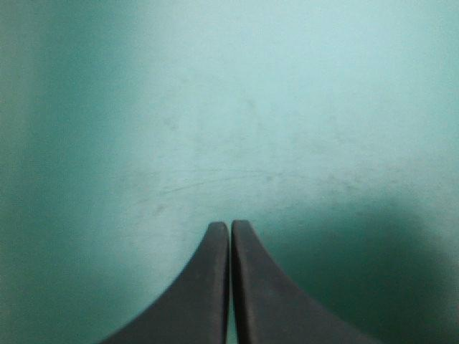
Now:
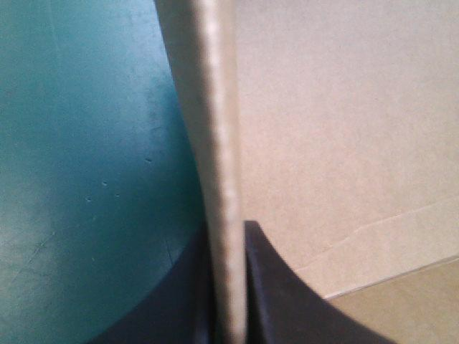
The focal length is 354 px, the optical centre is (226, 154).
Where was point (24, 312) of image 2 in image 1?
out of view
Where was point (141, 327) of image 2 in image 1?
on the gripper
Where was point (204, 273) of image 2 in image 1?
on the gripper
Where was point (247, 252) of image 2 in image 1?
on the gripper
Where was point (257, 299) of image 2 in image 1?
on the gripper
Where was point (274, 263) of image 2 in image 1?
on the gripper
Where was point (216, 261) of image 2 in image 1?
on the gripper
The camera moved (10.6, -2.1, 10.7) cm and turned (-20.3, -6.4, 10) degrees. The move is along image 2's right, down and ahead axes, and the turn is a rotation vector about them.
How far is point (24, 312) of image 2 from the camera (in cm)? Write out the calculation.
In image 1: out of view, so can't triangulate
Depth ≈ 21.3 cm
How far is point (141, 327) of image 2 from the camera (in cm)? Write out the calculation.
In image 1: it moves with the camera, so can't triangulate
Depth ≈ 6.3 cm
